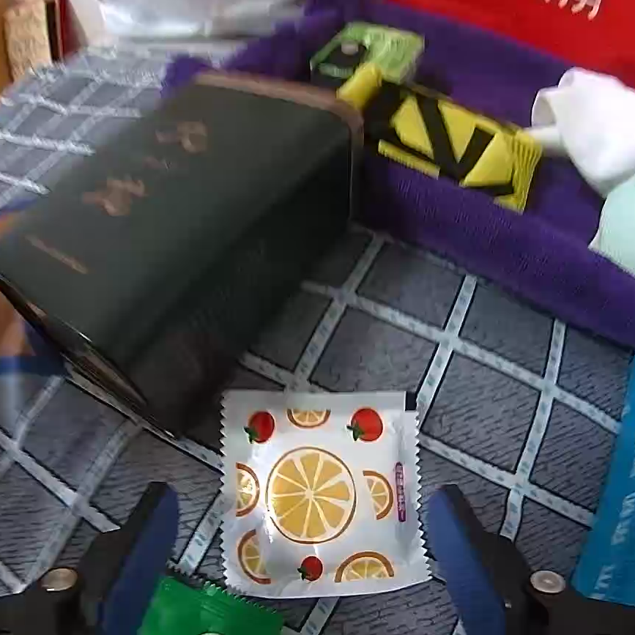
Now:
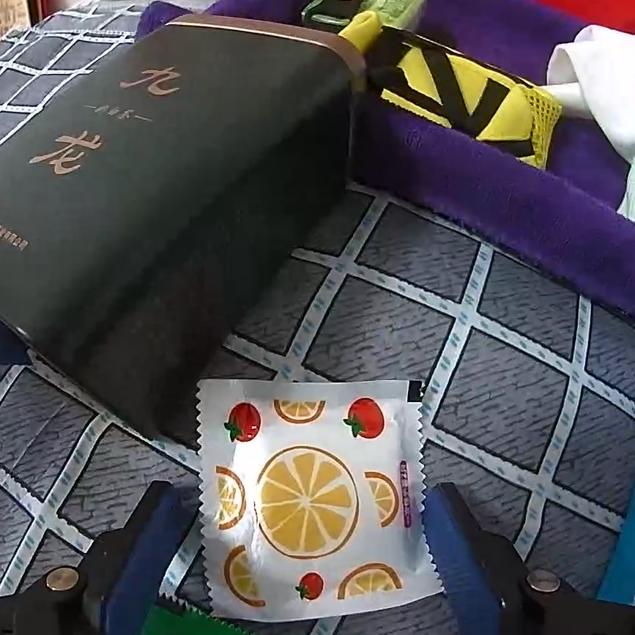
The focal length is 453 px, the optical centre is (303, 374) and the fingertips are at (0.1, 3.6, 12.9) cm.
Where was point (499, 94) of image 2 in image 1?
[484, 141]
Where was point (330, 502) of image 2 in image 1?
[331, 495]
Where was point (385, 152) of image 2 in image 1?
[381, 199]
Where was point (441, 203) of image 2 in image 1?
[429, 242]
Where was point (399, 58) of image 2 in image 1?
[395, 111]
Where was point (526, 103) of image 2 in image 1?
[508, 149]
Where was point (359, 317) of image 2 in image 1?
[358, 341]
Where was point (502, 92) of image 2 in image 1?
[486, 139]
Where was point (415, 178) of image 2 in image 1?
[407, 221]
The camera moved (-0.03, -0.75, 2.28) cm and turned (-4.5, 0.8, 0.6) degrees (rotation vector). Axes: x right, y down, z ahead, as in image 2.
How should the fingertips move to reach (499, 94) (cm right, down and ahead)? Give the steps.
Same point in image 1: (484, 141)
Lens distortion: too large to triangulate
Estimated depth ~ 15.3 cm
Right of the camera ~ 8.4 cm
Down from the camera ~ -12.0 cm
From the fingertips = (right, down, depth) - fingertips = (8.4, -12.0, 15.3) - (0.1, 3.6, 12.9) = (8.3, -15.6, 2.4) cm
Is that point where the fingertips would close? no
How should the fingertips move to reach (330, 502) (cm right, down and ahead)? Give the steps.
Same point in image 1: (331, 495)
Lens distortion: small
With the camera's turn undone = (331, 495) rotated by (4.5, -0.8, -0.6) degrees = (325, 457)
Shift in y = 457 - 502 = -45 px
Pixels from centre = 457 - 374 = 83 px
Depth = (focal length * move down - pixels from centre * move ahead) / shift = (453 * (-0.75) - 83 * 2.28) / (-45) = (-339.75 - 189.24) / (-45) = -528.99 / (-45) = 11.8 cm
Right of the camera = (x - centre x) * depth / focal length = (330 - 303) * 11.8 / 453 = 0.7 cm
Down from the camera = (y - centre y) * depth / focal length = (502 - 374) * 11.8 / 453 = 3.3 cm
From the fingertips = (right, down, depth) - fingertips = (0.7, 3.3, 11.8) - (0.1, 3.6, 12.9) = (0.6, -0.3, -1.1) cm
Is that point where the fingertips would close? yes
